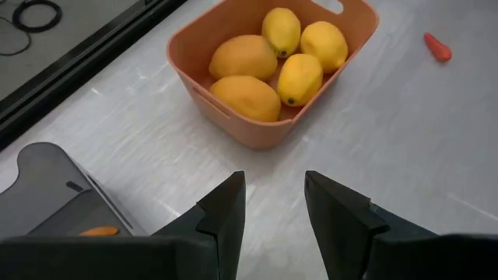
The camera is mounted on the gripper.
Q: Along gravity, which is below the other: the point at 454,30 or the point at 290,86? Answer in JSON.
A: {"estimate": "point at 454,30"}
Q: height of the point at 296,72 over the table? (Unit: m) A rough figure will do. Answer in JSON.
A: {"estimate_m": 0.05}
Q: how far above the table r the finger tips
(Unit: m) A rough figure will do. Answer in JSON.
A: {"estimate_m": 0.15}
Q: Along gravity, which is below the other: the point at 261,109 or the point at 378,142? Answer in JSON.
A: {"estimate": "point at 378,142"}
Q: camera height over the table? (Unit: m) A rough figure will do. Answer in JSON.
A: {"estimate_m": 0.25}
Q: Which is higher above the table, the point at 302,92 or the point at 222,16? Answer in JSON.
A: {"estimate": "point at 222,16"}
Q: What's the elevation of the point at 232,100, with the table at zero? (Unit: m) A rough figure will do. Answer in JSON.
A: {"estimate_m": 0.05}
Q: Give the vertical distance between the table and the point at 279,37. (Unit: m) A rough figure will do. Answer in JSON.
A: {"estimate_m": 0.04}
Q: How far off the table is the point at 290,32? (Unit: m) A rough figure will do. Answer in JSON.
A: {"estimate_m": 0.05}
